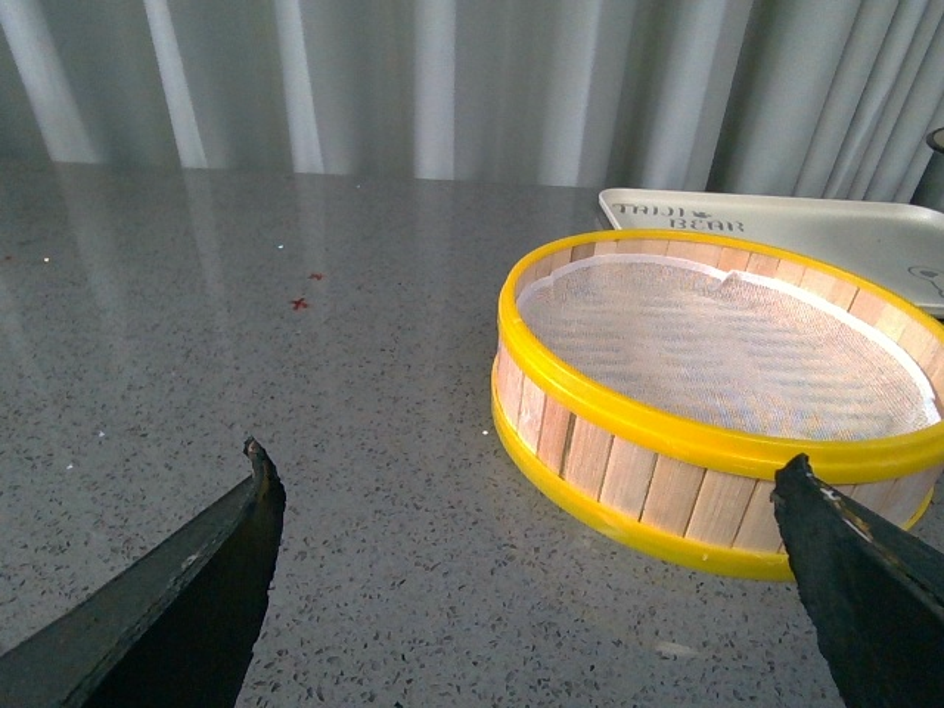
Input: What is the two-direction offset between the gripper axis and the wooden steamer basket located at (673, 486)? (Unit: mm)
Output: Right 67 millimeters; down 80 millimeters.
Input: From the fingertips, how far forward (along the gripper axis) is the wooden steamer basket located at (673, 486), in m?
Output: 0.089 meters.
